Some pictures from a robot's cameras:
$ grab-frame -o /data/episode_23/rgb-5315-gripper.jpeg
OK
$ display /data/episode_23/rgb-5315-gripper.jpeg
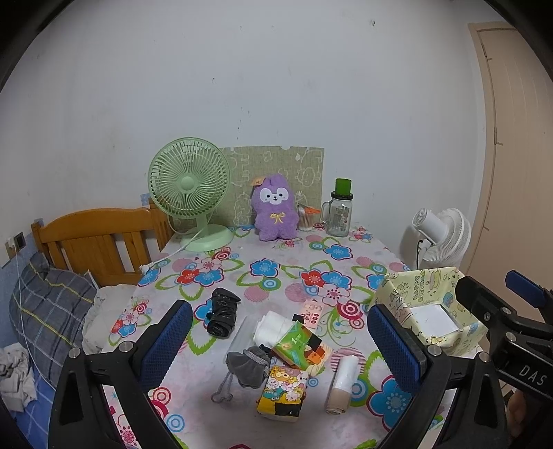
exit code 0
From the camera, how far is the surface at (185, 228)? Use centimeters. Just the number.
74.2

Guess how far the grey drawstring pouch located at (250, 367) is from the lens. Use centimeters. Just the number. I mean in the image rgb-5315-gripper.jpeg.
24.1

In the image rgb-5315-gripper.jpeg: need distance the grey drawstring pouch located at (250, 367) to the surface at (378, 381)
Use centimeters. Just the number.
18.8

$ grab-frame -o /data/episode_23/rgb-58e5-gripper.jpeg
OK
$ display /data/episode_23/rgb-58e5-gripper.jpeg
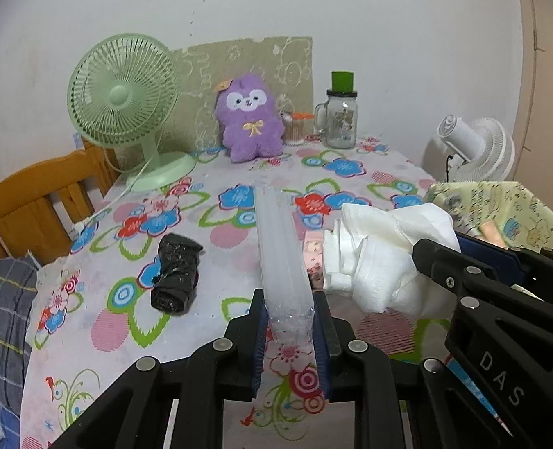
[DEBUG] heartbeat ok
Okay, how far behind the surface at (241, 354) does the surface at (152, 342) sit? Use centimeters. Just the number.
13.5

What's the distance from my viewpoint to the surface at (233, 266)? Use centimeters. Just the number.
28.9

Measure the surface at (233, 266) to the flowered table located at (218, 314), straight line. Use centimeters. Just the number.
6.7

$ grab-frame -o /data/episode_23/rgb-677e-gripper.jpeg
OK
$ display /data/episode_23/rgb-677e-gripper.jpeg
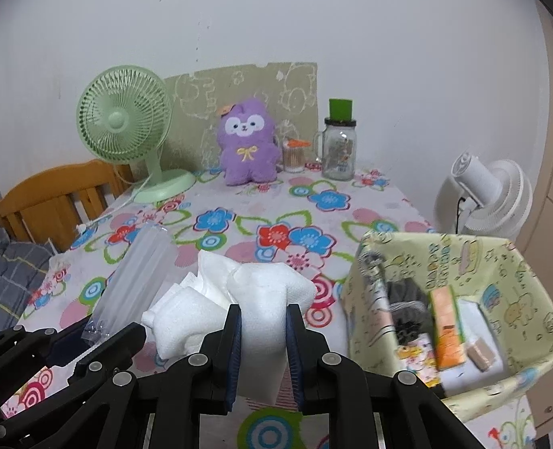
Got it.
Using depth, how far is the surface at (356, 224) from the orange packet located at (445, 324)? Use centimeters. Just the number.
25.3

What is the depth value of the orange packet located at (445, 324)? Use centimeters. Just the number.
15.6

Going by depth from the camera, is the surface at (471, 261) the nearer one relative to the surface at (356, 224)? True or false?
true

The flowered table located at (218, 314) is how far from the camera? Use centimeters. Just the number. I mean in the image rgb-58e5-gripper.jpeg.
23.6

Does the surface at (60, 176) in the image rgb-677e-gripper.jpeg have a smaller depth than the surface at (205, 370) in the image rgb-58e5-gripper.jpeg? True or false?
false

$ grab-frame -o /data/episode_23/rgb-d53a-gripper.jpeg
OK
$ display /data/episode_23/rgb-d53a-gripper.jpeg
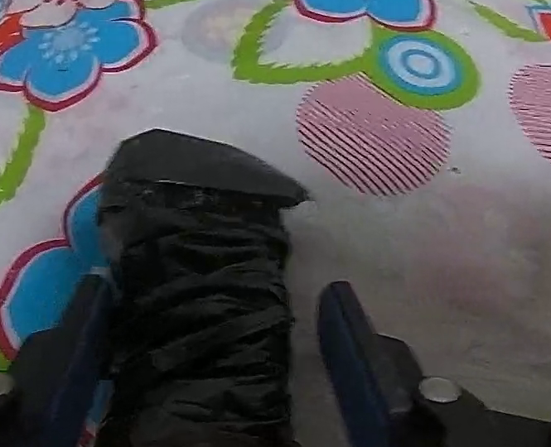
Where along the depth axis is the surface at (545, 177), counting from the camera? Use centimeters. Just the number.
16.1

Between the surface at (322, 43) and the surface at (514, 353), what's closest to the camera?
surface at (514, 353)

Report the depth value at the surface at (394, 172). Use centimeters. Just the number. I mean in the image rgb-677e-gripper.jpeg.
68.5

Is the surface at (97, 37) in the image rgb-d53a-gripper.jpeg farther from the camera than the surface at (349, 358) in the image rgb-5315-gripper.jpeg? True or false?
false

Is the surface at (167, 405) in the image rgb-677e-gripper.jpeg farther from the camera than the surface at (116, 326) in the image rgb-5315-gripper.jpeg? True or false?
false

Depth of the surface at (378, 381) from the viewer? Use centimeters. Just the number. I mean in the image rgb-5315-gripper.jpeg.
23.6

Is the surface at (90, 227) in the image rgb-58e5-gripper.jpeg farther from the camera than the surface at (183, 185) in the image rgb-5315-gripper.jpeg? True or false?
false

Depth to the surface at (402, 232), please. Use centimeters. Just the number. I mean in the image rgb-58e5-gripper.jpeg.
12.6

